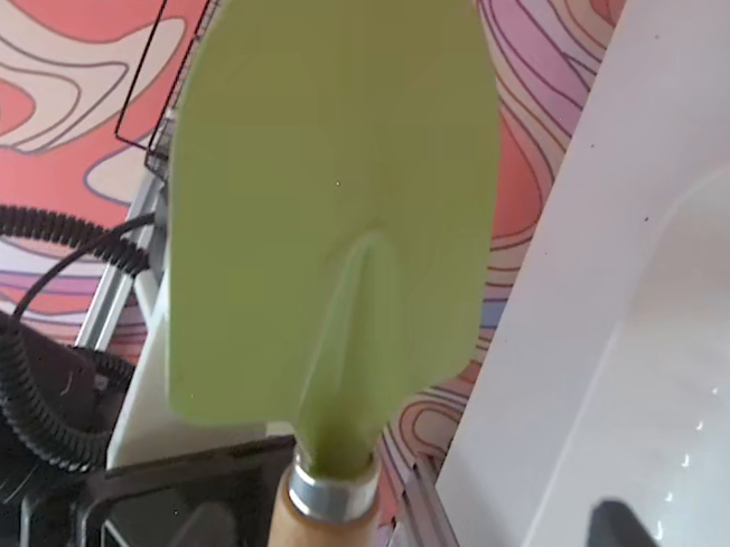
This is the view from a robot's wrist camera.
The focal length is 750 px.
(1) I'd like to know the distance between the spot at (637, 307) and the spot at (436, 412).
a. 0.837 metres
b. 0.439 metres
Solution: b
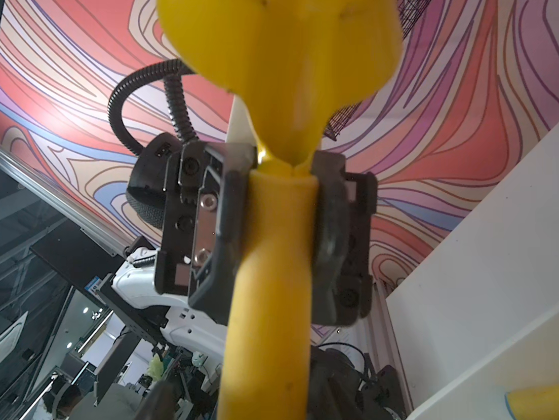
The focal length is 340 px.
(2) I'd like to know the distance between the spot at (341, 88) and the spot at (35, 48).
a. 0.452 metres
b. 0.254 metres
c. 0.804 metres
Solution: c
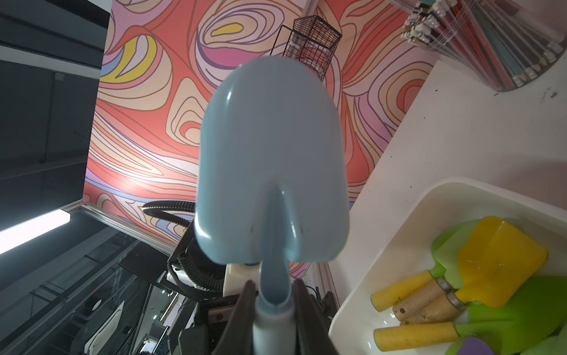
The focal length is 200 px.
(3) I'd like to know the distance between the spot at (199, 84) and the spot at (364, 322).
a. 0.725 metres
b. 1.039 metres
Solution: a
